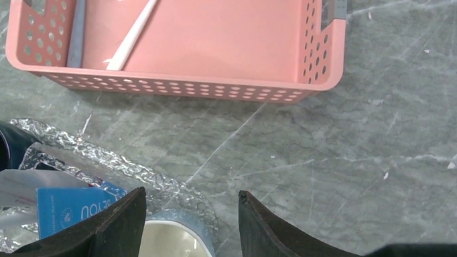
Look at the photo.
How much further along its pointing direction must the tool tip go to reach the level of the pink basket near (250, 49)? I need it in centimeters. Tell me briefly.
It's 23.0 cm.
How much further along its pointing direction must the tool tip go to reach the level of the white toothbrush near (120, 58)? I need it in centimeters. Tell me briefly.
It's 21.9 cm.
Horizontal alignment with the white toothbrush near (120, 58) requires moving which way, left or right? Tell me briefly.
Looks like left.
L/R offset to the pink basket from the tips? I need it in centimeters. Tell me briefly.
Close to 6.1 cm right.
